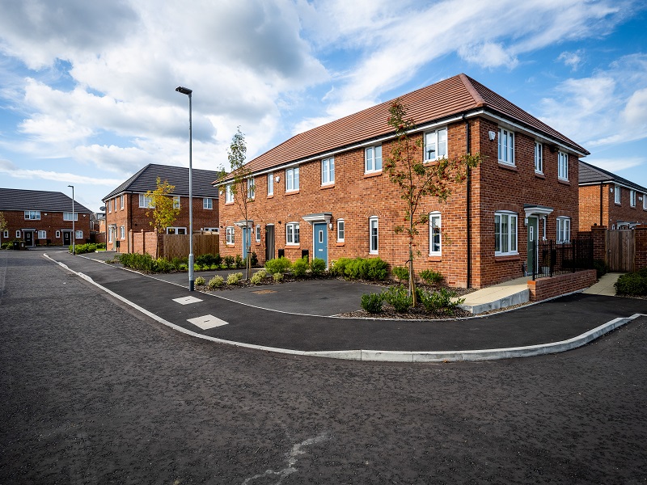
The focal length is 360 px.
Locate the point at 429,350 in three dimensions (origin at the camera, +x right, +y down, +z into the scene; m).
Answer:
(1.87, 1.91, 6.43)

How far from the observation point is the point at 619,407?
14.7ft

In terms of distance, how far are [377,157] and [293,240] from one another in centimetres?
724

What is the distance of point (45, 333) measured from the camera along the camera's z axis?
7970 millimetres

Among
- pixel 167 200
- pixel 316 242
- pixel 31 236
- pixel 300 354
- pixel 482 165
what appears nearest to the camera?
pixel 300 354

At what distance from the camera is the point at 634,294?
12358mm

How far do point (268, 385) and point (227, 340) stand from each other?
8.55 feet

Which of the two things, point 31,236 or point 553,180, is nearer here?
point 553,180

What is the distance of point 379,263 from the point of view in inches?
589

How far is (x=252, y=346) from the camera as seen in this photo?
701 centimetres

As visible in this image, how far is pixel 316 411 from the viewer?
434 centimetres

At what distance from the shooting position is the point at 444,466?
3.27 m

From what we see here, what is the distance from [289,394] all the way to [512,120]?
13.0m

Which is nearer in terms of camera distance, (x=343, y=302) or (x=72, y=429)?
(x=72, y=429)

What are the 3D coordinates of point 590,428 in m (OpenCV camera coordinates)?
(2.90, 2.02, 3.98)

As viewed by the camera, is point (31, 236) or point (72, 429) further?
point (31, 236)

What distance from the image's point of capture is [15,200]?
5670 cm

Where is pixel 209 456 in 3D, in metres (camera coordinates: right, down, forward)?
(-1.07, 2.01, 3.40)

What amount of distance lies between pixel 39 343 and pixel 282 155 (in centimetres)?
1768

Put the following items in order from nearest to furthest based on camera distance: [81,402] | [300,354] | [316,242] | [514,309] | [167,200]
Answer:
[81,402] < [300,354] < [514,309] < [316,242] < [167,200]

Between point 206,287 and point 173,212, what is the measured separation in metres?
15.4

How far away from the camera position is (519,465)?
331 centimetres

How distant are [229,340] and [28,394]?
130 inches
